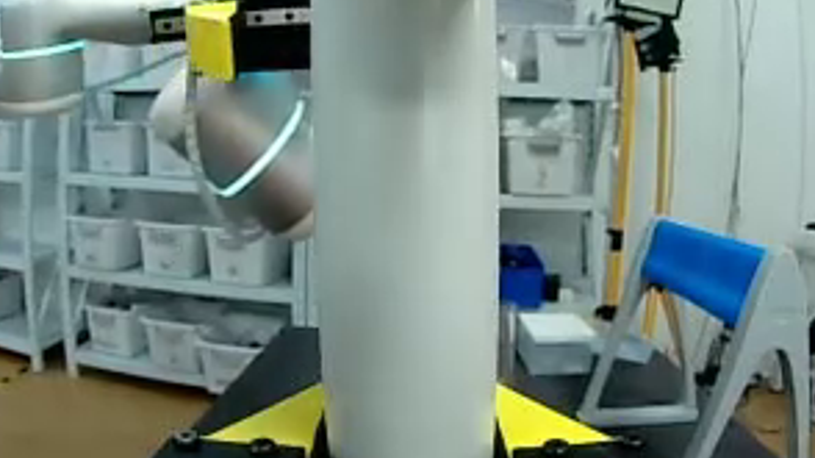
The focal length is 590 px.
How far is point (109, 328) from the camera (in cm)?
236.9
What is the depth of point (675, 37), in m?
2.114
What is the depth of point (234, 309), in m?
2.565
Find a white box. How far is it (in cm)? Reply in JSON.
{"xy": [250, 262], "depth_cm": 225.8}
